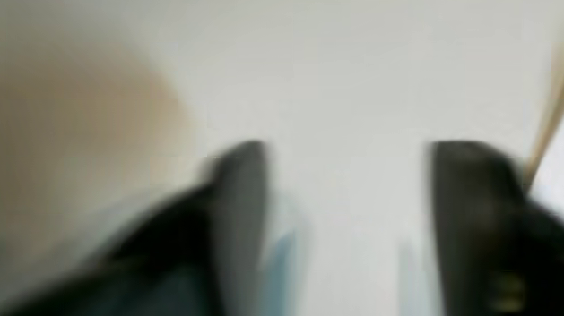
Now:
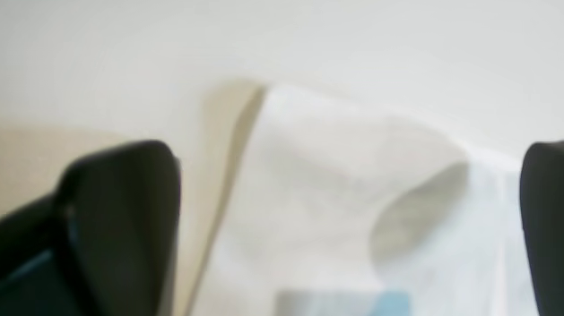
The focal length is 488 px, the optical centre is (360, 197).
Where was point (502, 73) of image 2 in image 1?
out of view
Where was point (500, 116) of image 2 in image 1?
out of view
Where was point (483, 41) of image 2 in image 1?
out of view
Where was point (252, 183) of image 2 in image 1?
out of view
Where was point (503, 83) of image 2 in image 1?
out of view
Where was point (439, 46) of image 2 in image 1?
out of view
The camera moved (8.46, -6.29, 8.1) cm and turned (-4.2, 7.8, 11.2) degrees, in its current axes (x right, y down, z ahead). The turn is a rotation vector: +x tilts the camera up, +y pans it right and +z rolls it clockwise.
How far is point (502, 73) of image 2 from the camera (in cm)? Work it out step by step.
Match in image 1: out of view, so can't triangulate
Estimated depth ≈ 14.5 cm
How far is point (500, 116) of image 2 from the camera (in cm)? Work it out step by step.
Match in image 1: out of view, so can't triangulate
Estimated depth ≈ 14.4 cm
